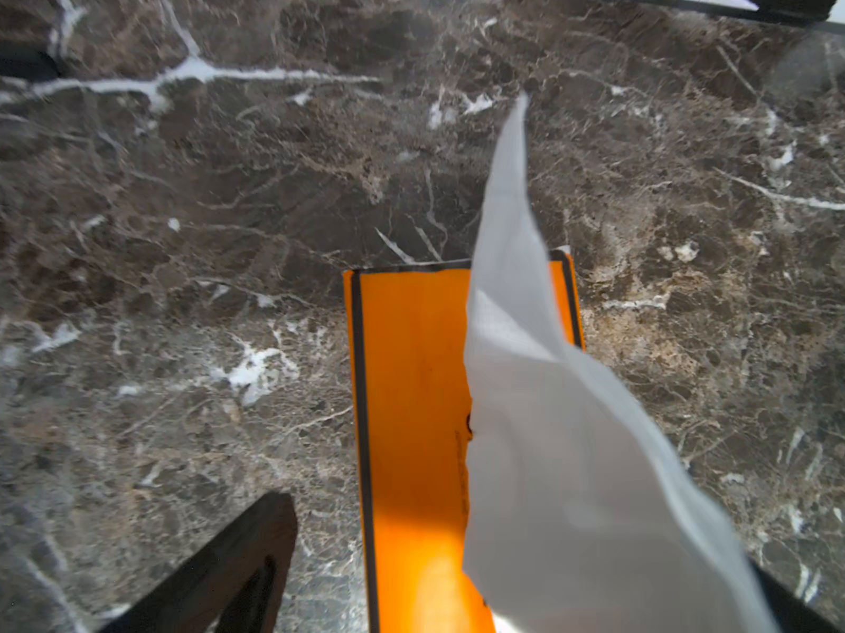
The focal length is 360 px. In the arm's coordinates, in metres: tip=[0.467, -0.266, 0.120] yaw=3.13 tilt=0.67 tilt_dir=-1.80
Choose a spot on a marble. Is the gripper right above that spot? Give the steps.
Marble: at (250, 148)
Spot straight below the gripper: (459, 487)
Error right in the image ≈ -0.107 m
Error up in the image ≈ 0.151 m
Image right, in the arm's axes = (cos(yaw), sin(yaw)) = (cos(3.13), sin(3.13)) = (-1.000, 0.012)
Image up, in the arm's axes = (-sin(yaw), cos(yaw)) = (-0.012, -1.000)
Move = error right × image right + error up × image up = -0.107 × (-1.000, 0.012) + 0.151 × (-0.012, -1.000) = (0.105, -0.152) m
Target = tip + move = (0.467, -0.266) + (0.105, -0.152) = (0.572, -0.418) m
Length of the move = √(0.105² + (-0.152)²) = 0.185 m
Lined up (within 0.02 m)? 0.185 ≥ 0.02, so no
